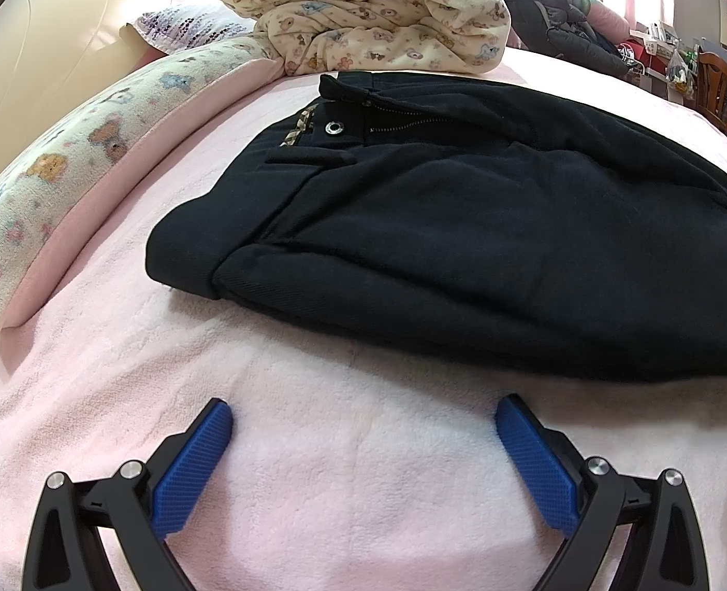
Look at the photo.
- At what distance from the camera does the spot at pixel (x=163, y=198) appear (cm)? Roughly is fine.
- The spot at pixel (x=163, y=198) sits 22 cm from the camera.
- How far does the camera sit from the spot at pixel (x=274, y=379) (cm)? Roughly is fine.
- Along the camera's viewing axis, the spot at pixel (x=274, y=379) is 11 cm out.
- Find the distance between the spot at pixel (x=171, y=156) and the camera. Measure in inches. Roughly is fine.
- From the lens, the spot at pixel (x=171, y=156) is about 11 in away.
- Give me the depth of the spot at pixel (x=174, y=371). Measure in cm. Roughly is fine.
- The estimated depth of the spot at pixel (x=174, y=371) from the camera is 11 cm.
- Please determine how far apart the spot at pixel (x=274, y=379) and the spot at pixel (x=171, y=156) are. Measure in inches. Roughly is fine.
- The real-world distance between the spot at pixel (x=274, y=379) and the spot at pixel (x=171, y=156) is approximately 12 in.
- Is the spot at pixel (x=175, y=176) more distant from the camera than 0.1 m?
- Yes
